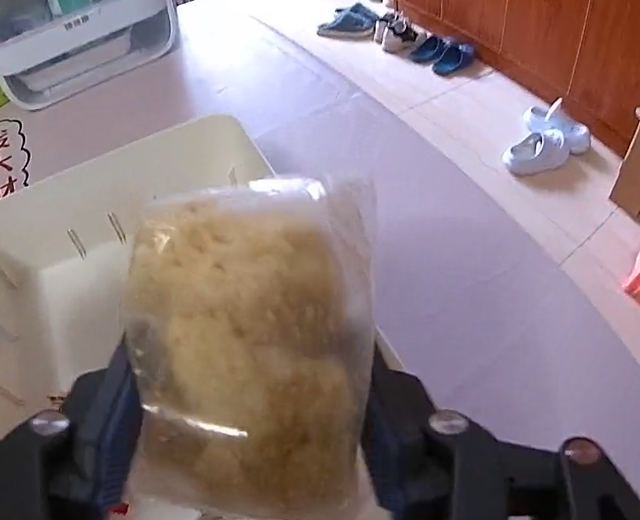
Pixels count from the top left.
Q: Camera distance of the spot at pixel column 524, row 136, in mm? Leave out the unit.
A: 1485
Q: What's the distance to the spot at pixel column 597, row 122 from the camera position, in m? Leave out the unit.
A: 1.412
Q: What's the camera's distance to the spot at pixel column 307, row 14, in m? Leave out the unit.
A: 2.086
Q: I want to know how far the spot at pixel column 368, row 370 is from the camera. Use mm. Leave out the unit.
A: 99
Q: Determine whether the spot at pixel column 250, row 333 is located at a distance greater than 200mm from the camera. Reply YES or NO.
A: NO
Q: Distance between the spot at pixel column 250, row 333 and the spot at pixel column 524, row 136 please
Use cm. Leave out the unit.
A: 162.1
